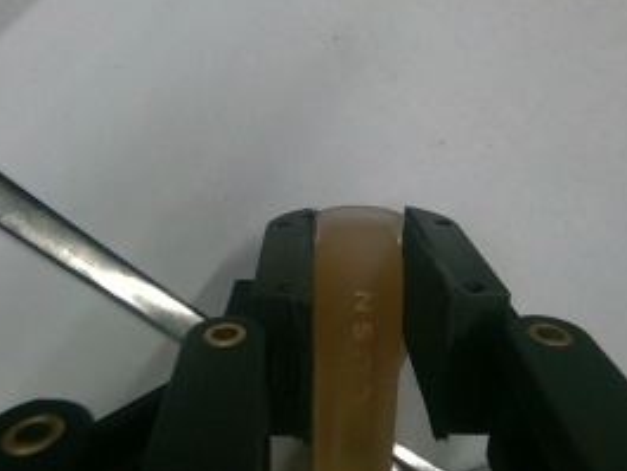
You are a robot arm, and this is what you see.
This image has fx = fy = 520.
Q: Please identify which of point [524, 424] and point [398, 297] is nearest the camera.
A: Point [524, 424].
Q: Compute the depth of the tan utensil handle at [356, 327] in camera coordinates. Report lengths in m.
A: 0.086 meters.
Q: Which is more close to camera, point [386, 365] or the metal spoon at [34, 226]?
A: Point [386, 365].
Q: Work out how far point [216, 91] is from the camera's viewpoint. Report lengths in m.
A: 0.129 meters.
